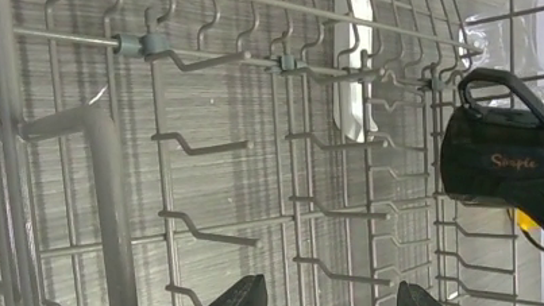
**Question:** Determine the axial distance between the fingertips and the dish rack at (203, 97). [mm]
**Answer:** 217 millimetres along the approach axis.

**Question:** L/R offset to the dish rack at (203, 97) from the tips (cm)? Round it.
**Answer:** Roughly 9 centimetres to the left for the dish rack at (203, 97).

